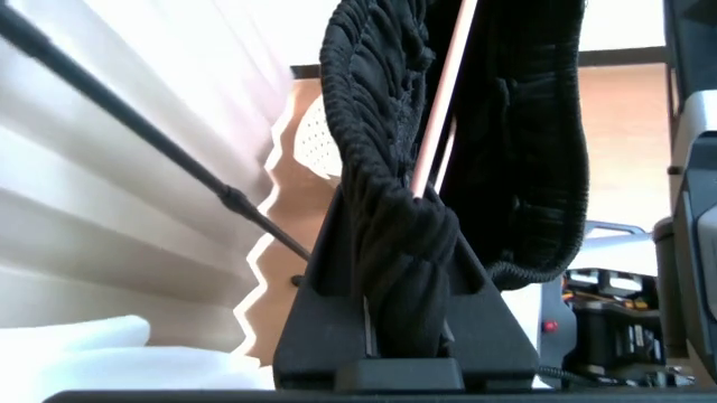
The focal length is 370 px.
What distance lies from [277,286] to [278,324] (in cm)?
15.1

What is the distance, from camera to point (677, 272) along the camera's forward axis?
0.397 m

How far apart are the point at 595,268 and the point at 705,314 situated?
65.8 cm

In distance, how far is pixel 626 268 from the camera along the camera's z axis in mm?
917

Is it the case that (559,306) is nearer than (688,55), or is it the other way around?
(688,55)

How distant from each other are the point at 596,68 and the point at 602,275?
1150mm

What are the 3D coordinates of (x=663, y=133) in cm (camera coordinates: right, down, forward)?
(121.8, -27.6, 139.9)

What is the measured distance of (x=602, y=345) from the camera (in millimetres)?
839

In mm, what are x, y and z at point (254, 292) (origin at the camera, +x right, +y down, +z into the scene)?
(-400, 360, 1461)

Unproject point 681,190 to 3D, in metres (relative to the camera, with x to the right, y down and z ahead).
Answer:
(0.347, -0.014, 0.377)

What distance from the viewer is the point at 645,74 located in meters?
1.531

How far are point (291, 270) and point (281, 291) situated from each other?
0.302 feet

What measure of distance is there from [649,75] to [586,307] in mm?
1242

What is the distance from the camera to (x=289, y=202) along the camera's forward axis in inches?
62.56

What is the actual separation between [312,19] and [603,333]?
1484 mm

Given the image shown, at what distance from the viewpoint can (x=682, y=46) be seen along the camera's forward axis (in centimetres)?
41.3

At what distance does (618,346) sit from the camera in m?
0.821

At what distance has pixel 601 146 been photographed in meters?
1.452

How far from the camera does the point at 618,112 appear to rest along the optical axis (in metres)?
1.493
